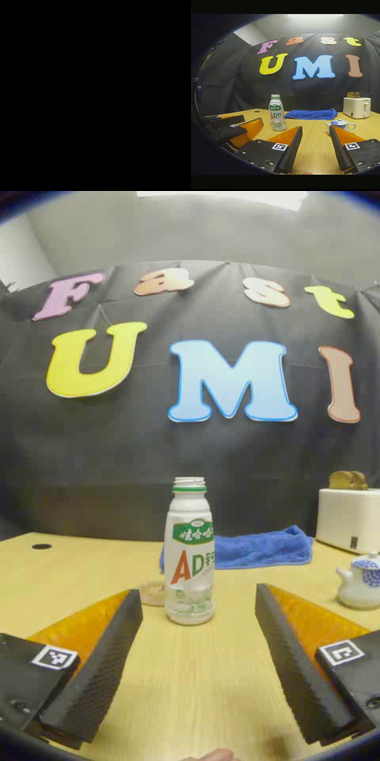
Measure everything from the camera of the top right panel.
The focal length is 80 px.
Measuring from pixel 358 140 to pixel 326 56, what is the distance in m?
0.770

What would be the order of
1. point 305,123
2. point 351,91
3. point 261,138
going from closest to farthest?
point 261,138 → point 305,123 → point 351,91

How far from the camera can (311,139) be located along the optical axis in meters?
0.220

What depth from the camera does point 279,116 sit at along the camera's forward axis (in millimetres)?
304

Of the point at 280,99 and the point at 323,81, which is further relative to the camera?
the point at 280,99

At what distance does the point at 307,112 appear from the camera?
1.736ft

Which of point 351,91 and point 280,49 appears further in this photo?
point 280,49

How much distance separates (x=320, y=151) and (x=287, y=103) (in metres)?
0.599

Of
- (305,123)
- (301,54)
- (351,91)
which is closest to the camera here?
(305,123)

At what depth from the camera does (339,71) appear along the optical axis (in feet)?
1.775

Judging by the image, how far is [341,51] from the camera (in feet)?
1.711

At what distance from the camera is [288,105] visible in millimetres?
726

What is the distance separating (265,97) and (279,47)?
68.7 cm

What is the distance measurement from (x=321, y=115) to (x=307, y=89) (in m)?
0.279

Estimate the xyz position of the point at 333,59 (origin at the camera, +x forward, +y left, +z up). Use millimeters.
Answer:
(558, -405, 389)

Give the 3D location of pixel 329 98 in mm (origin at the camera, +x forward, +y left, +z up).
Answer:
(579, -350, -32)

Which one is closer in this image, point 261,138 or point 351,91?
point 261,138

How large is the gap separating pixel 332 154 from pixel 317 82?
1.978 feet

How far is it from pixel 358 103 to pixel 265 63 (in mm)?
963

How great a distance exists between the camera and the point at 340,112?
1.694ft

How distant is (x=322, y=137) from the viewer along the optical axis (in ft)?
0.729

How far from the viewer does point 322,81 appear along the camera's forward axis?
60.2 cm

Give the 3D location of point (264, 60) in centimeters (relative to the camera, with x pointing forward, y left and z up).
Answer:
(81.8, 28.0, 45.3)
